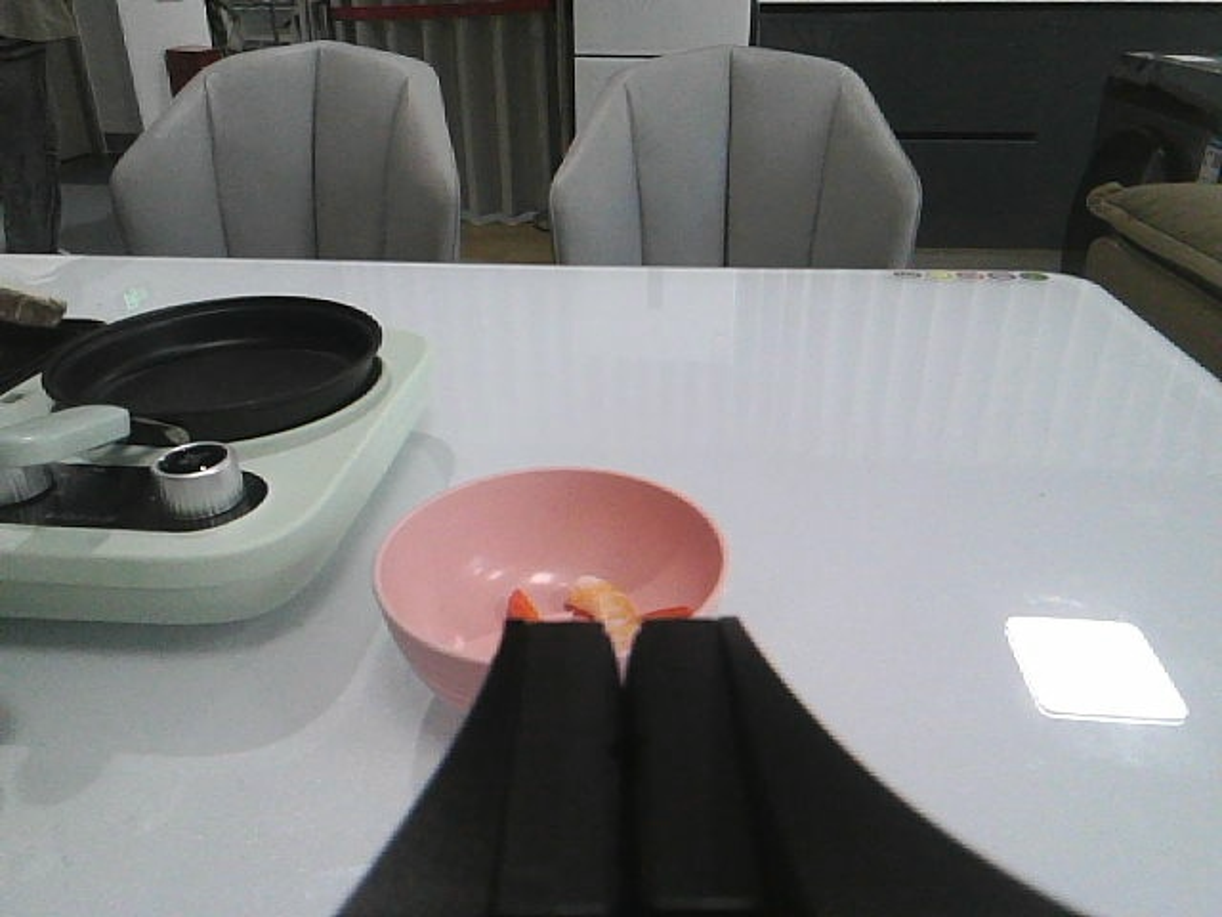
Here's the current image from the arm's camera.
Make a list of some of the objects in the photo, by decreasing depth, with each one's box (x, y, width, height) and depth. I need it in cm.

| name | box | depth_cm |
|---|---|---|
| black washing machine | [1062, 52, 160, 223] | 171.2 |
| gray upholstered chair | [111, 42, 349, 220] | 132.3 |
| brown cushion | [1086, 181, 136, 107] | 132.3 |
| gray upholstered chair | [550, 46, 370, 221] | 126.5 |
| black frying pan | [42, 296, 340, 145] | 51.4 |
| orange food piece | [565, 575, 75, 78] | 38.3 |
| orange food piece | [506, 588, 36, 35] | 38.0 |
| pink bowl | [374, 468, 352, 241] | 37.3 |
| light green portable stove | [0, 331, 432, 294] | 35.9 |

